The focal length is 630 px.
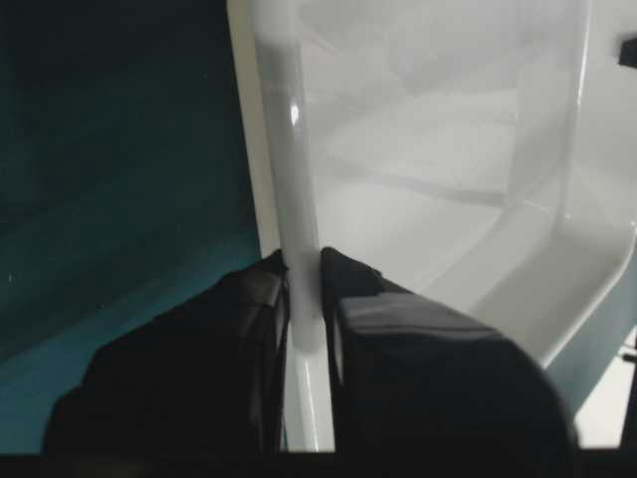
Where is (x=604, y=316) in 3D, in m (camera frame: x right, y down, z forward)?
(0.238, 0.065, 0.504)

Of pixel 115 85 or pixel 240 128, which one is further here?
pixel 240 128

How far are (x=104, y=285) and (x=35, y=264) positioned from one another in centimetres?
2.0

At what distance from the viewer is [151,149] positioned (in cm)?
16.2

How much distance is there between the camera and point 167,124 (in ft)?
0.537

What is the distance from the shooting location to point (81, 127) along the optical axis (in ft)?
0.483

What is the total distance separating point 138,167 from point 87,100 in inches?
0.86

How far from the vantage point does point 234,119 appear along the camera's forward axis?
0.178 meters

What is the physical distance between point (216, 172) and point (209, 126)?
1.3 centimetres

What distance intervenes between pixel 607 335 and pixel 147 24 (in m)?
0.494

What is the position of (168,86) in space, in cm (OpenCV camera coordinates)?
(-3.5, -3.8, 16.1)

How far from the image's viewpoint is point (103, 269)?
6.35 inches

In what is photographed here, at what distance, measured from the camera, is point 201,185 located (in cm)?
17.7

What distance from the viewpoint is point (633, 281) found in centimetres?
52.6

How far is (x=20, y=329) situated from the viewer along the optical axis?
5.89 inches

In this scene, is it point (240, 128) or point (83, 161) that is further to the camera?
point (240, 128)

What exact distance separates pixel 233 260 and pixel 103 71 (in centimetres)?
6.9

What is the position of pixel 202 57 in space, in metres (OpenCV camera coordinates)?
(-0.027, -0.047, 0.166)

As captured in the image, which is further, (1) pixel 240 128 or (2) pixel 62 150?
(1) pixel 240 128

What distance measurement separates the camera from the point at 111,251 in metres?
0.162

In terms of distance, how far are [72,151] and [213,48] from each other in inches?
1.85
